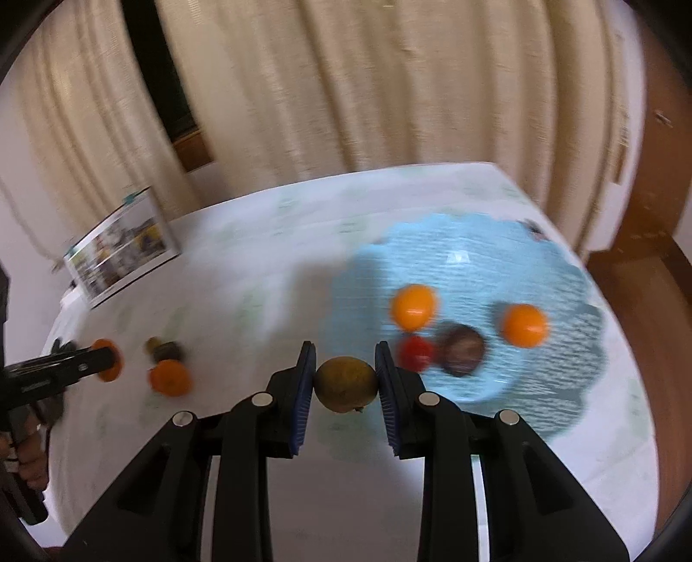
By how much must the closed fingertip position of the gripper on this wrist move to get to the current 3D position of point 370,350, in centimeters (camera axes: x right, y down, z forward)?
(2.2, 2.0, 9.2)

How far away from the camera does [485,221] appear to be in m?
0.224

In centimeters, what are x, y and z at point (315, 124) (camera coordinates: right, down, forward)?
(-7.1, -41.1, 59.4)

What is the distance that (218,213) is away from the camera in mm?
456

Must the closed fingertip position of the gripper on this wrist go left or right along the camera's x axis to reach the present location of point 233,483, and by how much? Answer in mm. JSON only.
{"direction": "left", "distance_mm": 27}

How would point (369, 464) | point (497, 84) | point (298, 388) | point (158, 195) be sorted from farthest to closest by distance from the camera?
point (158, 195) → point (497, 84) → point (369, 464) → point (298, 388)

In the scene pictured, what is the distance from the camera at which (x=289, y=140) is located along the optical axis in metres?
0.522

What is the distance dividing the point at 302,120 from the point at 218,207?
0.325 metres

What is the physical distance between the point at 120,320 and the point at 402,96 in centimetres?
72.7

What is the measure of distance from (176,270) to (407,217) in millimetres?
376

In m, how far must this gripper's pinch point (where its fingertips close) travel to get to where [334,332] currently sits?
0.115

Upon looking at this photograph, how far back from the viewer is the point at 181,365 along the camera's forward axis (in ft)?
0.743

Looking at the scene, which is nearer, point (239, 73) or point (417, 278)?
point (417, 278)

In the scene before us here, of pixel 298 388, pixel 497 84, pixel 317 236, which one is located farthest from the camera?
pixel 497 84

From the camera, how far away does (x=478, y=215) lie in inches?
8.86

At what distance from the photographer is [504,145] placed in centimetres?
52.9

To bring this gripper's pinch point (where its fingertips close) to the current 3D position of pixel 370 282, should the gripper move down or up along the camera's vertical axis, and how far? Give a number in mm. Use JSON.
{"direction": "up", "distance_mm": 39}

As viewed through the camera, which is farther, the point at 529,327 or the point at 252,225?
the point at 252,225

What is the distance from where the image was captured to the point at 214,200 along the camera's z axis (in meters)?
0.771

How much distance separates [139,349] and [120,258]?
233mm

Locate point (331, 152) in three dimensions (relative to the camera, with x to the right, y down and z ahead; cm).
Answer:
(-3.1, -35.6, 66.0)

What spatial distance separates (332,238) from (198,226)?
305mm

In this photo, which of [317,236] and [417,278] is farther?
[317,236]

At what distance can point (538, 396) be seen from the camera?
140 mm

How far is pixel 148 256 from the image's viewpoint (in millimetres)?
405

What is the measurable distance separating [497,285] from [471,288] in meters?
0.027

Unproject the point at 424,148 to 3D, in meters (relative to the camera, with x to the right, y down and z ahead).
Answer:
(0.187, -0.313, 0.535)
